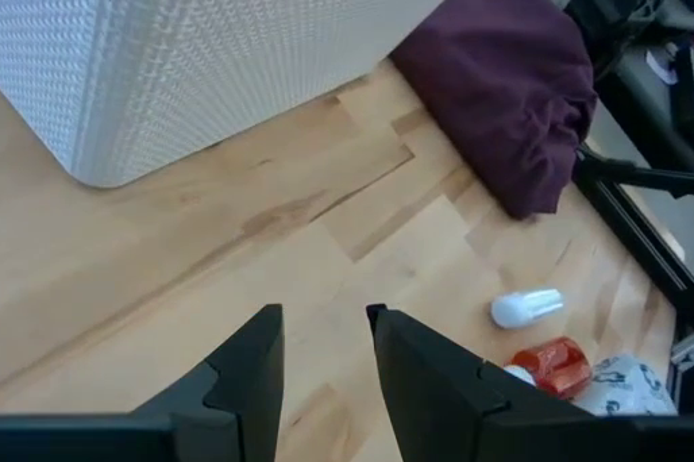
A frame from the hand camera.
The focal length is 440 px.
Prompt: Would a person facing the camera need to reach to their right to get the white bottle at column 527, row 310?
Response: no

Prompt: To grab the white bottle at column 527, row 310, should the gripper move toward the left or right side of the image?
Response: right

